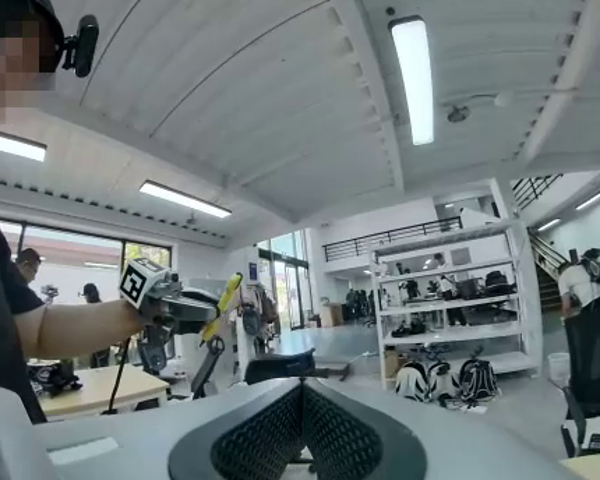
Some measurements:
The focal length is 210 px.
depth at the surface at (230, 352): 3.63 m.
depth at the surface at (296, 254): 6.88 m.
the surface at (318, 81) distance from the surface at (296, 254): 5.62 m.
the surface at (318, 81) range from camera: 1.55 m.
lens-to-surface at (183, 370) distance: 2.84 m.
